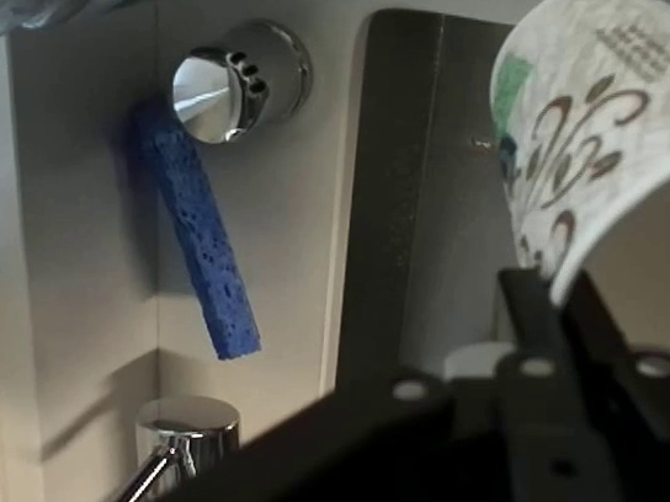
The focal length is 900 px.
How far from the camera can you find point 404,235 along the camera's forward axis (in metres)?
0.581

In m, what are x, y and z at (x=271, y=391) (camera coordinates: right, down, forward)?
(-0.034, 0.077, 0.498)

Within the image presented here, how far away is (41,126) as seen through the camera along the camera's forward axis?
0.366 m

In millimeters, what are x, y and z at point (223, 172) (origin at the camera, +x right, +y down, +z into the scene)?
(-55, -39, 451)

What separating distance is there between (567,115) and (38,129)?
0.252 meters

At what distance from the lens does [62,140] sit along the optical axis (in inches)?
14.99

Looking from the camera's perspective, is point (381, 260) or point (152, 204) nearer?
point (152, 204)

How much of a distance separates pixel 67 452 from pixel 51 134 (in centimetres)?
16.4

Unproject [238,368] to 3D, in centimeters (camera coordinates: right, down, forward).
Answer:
(-5.3, 6.4, 50.0)

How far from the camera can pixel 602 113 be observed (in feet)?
0.535

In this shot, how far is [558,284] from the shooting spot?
0.499 ft

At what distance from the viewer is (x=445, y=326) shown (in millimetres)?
644

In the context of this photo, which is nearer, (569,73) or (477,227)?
(569,73)

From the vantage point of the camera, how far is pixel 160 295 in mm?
497

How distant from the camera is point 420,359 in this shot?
2.164 feet

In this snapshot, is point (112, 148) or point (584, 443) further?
point (112, 148)

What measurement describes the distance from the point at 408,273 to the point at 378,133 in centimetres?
18.4

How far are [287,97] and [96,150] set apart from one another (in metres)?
0.089

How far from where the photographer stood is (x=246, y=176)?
0.448 meters

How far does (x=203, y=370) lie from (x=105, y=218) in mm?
120

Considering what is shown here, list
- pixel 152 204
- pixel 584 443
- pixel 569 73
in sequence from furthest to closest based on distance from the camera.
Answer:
pixel 152 204
pixel 569 73
pixel 584 443

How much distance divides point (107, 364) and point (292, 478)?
379 millimetres

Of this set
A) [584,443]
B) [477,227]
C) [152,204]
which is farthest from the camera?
[477,227]
